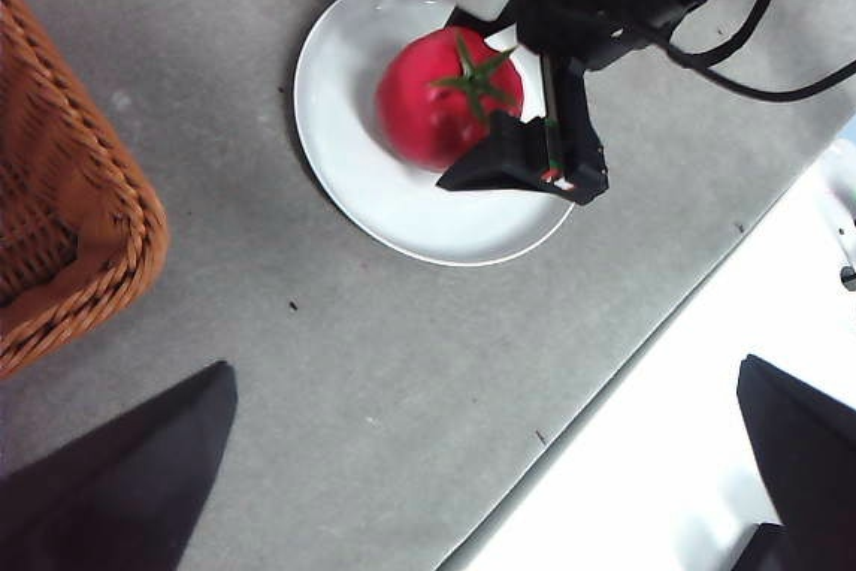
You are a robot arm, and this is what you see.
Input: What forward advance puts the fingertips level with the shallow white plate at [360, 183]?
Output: 26 centimetres.
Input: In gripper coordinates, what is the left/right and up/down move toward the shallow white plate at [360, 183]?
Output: 7 centimetres to the left; 5 centimetres down.
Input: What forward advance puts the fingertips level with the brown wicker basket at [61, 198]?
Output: 19 centimetres.
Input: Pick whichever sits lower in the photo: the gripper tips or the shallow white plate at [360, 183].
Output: The gripper tips.
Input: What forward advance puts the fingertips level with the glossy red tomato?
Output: 25 centimetres.
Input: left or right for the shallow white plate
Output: Left.
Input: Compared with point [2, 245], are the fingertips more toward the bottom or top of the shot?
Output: Bottom.
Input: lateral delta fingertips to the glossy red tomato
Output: 3 centimetres to the left.
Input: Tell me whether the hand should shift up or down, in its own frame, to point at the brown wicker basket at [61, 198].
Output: Down.
